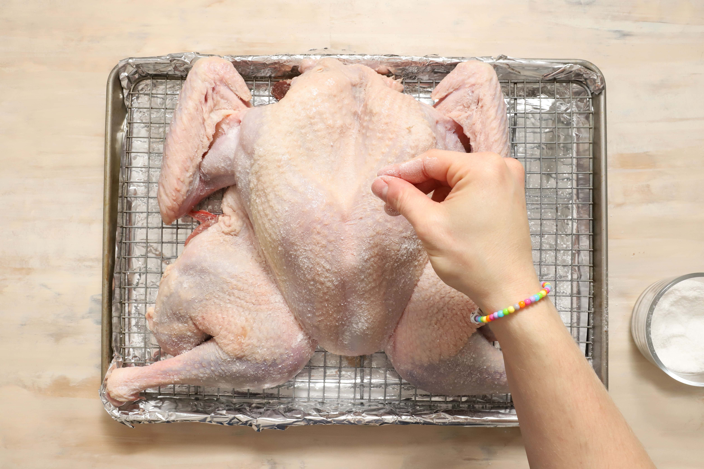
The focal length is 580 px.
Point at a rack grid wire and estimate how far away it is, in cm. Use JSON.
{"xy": [365, 378], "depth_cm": 58.4}
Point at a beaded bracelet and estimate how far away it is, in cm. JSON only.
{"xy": [512, 308], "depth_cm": 38.8}
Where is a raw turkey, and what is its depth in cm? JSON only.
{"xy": [313, 229], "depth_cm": 46.2}
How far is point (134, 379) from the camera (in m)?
0.530
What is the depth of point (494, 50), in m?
0.591
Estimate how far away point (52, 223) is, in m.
0.592
